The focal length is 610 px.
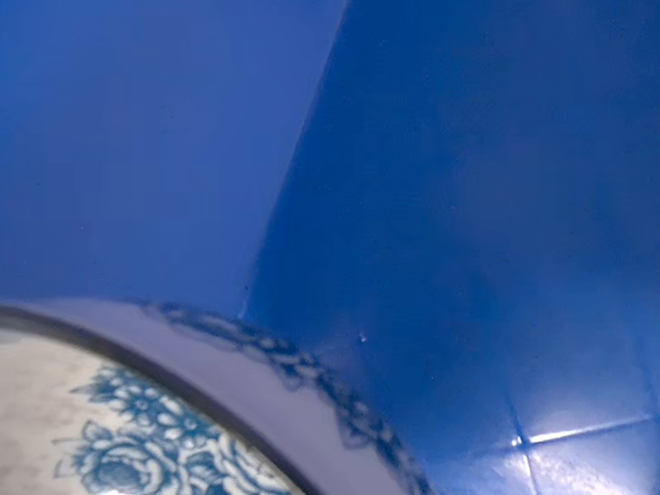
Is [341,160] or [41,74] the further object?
[341,160]

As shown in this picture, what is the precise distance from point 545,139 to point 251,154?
73 mm

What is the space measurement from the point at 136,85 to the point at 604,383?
0.385 ft

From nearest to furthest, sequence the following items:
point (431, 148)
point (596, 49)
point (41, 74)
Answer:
point (41, 74)
point (596, 49)
point (431, 148)

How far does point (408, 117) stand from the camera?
0.16 meters

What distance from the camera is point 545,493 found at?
147mm

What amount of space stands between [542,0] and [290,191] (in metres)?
0.08

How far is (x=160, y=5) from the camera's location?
0.12 metres

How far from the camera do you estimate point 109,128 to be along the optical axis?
12.8cm

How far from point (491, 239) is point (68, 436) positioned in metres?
0.10

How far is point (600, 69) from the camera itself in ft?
0.44

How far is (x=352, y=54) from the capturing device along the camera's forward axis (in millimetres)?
165

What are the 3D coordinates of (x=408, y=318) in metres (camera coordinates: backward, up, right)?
(-0.163, -0.018, 0.022)

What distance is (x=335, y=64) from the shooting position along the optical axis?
16.8 centimetres

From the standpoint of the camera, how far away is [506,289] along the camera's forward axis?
5.86 inches

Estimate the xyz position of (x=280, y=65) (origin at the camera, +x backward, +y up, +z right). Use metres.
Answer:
(-0.157, 0.040, -0.010)

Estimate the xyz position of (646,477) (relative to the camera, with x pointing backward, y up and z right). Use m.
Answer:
(-0.133, -0.052, 0.077)

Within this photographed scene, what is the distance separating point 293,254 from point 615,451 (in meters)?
0.10

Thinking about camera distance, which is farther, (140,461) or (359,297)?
(359,297)

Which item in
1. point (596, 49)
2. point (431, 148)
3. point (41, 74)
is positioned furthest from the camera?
point (431, 148)

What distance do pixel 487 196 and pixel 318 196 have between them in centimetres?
4.8

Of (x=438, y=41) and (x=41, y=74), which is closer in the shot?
(x=41, y=74)

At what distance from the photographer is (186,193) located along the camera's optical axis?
151 millimetres
